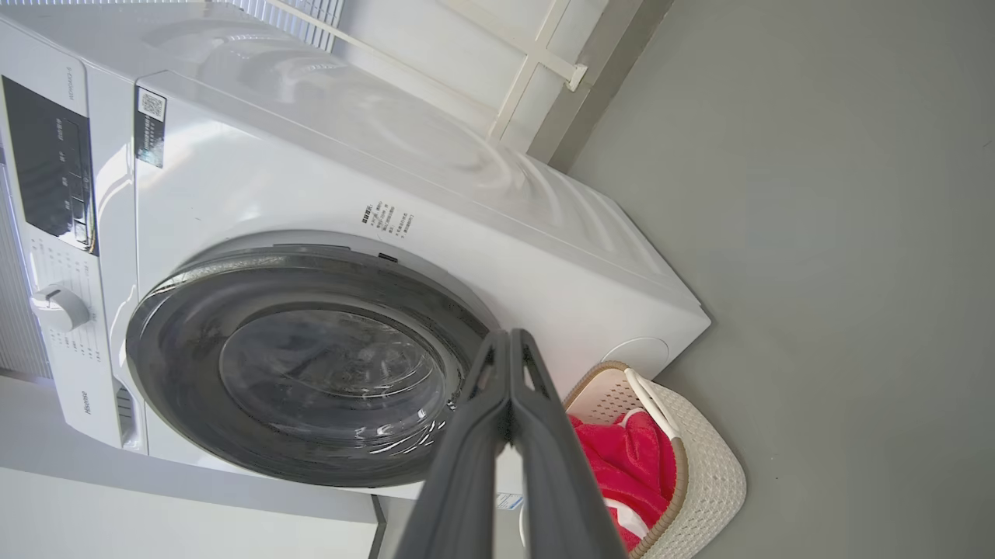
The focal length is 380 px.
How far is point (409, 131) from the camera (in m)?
0.544
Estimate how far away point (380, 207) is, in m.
0.394
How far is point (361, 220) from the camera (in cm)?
39.8
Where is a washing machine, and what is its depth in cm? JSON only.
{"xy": [288, 239], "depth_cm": 40.1}
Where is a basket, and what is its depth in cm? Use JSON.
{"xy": [612, 390], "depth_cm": 56.4}
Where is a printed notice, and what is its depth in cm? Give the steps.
Location: (385, 218)
Edges: (365, 208), (410, 228)
Span in the image = √((410 − 365)² + (228 − 208)²) = 49 px
True span ≈ 4.9 cm
Depth = focal length × true span ÷ span in the image = 380 × 4.9 ÷ 49 = 38.0 cm
